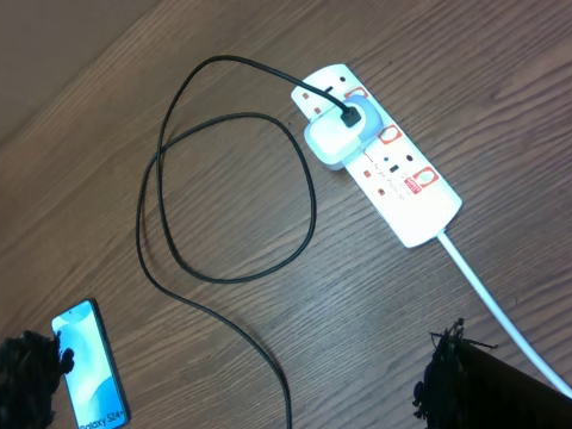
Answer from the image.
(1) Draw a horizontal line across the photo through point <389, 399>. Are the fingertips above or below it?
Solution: Above
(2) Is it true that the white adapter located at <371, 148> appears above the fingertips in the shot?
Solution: Yes
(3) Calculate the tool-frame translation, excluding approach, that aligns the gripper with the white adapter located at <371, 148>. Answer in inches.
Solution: Right 4.7 in, down 1.1 in
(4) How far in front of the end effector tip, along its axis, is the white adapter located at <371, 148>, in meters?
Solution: Approximately 0.297 m
